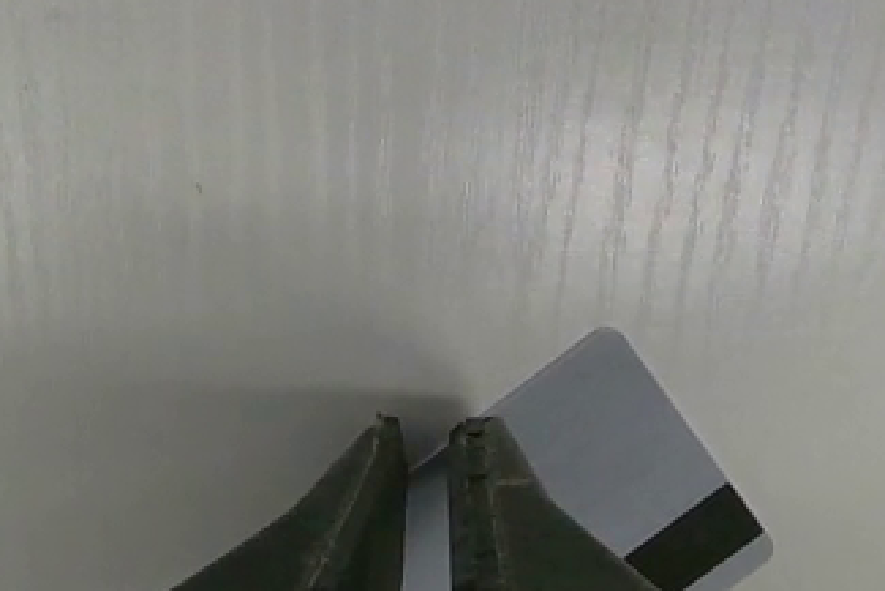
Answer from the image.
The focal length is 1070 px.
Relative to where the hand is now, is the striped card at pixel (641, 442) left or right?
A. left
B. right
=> B. right
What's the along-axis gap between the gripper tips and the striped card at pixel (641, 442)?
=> 0.6 cm
